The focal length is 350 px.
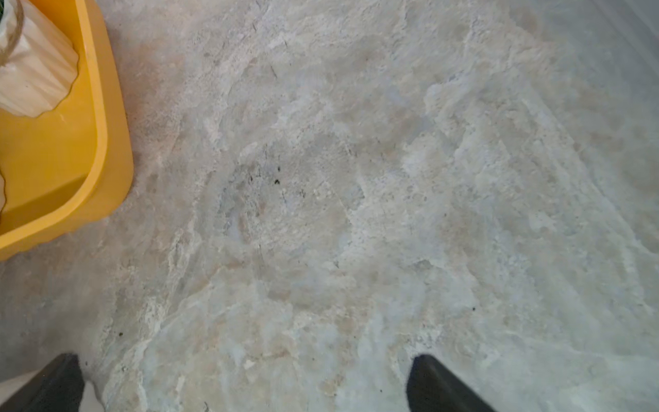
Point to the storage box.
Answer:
(91,135)

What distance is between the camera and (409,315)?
0.29 m

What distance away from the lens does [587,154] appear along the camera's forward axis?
1.033ft

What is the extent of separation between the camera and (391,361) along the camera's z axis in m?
0.28

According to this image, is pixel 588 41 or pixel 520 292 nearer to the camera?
pixel 520 292

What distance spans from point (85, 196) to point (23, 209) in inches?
5.88

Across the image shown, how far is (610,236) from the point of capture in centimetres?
30.5

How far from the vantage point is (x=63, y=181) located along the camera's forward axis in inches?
11.36

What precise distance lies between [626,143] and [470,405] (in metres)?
0.31

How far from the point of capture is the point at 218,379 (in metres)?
0.27

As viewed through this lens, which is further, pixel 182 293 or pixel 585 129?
pixel 585 129

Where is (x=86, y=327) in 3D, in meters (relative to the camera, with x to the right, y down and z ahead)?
(-0.212, 0.100, 0.272)

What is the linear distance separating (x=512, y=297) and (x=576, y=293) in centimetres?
4.1

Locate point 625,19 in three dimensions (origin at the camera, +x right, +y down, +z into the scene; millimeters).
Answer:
(239, -148, 345)

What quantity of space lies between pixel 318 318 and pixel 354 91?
0.18 meters

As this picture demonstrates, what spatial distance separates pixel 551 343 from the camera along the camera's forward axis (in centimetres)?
29.1

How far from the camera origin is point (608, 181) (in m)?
0.31
